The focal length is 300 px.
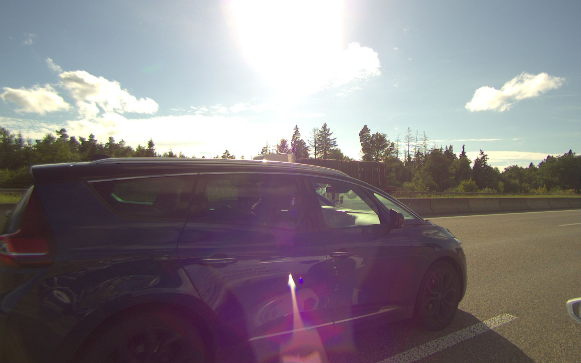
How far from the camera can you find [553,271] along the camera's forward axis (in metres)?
5.25

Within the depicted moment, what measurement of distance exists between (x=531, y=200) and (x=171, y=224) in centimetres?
2723

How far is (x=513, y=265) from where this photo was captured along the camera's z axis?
18.3ft

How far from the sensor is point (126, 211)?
2.62 m

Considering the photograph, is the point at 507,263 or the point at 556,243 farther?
the point at 556,243

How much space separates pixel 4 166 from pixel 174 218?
68054mm

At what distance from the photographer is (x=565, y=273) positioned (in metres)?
5.12

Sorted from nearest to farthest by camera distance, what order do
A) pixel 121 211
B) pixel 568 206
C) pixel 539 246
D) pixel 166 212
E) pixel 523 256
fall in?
pixel 166 212 → pixel 121 211 → pixel 523 256 → pixel 539 246 → pixel 568 206

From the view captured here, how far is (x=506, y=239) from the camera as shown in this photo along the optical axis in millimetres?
8277

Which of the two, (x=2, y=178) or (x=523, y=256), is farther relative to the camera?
(x=2, y=178)

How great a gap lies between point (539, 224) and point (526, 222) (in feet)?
2.27

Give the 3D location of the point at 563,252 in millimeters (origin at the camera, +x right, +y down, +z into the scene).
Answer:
(6238, 1513, 6851)

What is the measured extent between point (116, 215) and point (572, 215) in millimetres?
20642

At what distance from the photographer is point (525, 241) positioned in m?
7.94

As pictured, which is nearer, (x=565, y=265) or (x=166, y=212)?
(x=166, y=212)

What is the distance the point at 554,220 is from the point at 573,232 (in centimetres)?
404

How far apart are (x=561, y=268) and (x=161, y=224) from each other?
6850mm

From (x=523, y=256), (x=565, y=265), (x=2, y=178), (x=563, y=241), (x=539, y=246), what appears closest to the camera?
(x=565, y=265)

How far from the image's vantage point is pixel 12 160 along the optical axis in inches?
2137

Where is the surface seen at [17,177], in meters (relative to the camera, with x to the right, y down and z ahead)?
(-44.83, -1.03, 48.47)

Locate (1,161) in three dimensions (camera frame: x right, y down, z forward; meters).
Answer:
(-50.92, -3.80, 52.12)

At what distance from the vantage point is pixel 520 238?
841 centimetres

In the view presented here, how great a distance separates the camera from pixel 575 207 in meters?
21.7
